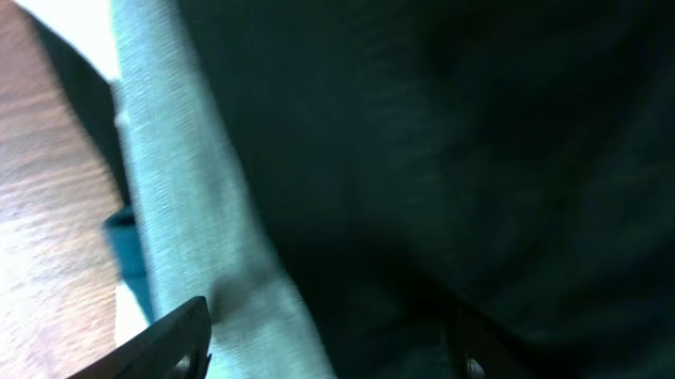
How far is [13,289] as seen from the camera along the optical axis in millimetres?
133

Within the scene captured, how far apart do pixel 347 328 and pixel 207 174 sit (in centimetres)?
6.5

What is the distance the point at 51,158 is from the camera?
130 millimetres

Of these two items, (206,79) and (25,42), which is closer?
(206,79)

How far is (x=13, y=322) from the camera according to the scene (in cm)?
13.4

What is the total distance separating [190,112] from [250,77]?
20mm

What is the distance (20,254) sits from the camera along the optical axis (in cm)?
13.2

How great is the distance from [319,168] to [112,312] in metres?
0.111

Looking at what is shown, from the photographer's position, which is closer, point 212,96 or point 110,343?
point 212,96

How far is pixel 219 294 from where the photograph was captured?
0.345ft

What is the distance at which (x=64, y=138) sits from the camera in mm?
131

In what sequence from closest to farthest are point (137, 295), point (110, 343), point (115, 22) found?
point (115, 22)
point (137, 295)
point (110, 343)

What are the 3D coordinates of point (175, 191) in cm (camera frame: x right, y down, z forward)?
(-4.6, 0.1, 9.9)

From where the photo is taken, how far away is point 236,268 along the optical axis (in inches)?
4.15

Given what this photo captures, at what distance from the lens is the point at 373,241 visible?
0.108m

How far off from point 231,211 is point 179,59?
0.045 meters

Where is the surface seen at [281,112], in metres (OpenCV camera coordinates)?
(-0.017, -0.023, 0.104)

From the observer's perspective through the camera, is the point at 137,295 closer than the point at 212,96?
No

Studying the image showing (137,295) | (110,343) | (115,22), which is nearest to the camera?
(115,22)

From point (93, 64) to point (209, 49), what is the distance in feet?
0.211

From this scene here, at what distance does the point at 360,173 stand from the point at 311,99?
2.7 cm

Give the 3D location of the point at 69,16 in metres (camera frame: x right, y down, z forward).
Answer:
(-0.087, -0.056, 0.110)

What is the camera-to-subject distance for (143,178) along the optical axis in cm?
9.8
